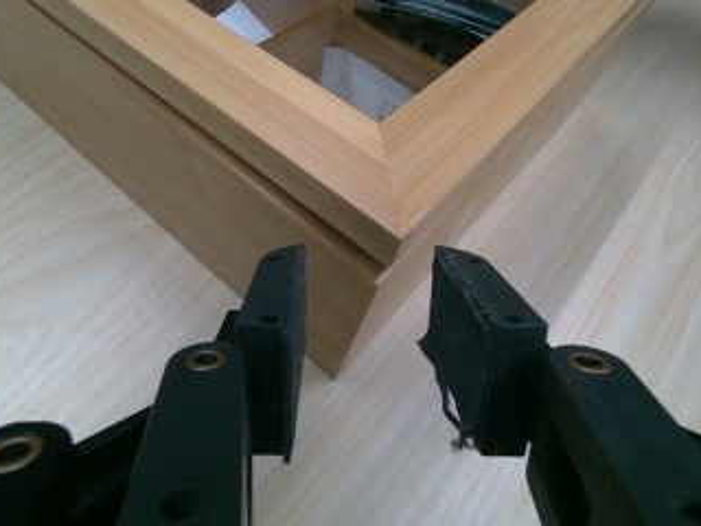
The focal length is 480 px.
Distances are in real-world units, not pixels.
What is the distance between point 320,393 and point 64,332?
95 mm

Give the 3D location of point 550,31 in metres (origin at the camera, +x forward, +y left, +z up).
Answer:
(0.146, -0.061, 0.070)

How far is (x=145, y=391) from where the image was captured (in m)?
0.162

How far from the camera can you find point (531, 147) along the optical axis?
0.206 metres

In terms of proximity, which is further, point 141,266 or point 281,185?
point 141,266

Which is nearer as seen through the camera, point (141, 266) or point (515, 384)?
point (515, 384)

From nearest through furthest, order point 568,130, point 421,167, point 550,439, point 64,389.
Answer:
1. point 550,439
2. point 421,167
3. point 64,389
4. point 568,130

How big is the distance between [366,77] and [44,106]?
14.1cm

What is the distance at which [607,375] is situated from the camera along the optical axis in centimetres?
6.8

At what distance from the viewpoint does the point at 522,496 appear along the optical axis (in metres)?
0.166

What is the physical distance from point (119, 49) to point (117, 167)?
7.3 centimetres

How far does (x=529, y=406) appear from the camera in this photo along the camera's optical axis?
0.255ft

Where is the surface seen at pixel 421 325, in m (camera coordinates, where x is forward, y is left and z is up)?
(0.193, -0.028, -0.025)

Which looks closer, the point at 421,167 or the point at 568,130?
the point at 421,167

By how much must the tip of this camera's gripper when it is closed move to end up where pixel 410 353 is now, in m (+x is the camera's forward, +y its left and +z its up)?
(0.072, -0.018, -0.028)

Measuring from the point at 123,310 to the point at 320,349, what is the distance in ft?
0.251

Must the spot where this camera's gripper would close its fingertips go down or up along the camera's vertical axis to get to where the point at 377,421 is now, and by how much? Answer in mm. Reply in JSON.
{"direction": "down", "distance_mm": 49}

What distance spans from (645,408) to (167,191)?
152mm

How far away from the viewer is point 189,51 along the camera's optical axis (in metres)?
0.120

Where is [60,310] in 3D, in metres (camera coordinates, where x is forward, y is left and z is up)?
(0.171, 0.108, -0.017)

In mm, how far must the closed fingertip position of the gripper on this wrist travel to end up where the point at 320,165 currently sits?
32

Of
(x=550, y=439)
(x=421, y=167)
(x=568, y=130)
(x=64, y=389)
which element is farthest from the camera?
(x=568, y=130)

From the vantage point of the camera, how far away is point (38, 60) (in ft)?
0.561

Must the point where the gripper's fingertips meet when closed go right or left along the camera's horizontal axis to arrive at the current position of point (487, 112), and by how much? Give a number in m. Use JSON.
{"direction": "right", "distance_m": 0.030}

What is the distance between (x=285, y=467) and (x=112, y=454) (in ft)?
0.338

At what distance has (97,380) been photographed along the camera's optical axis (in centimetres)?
16.1

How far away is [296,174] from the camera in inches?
4.22
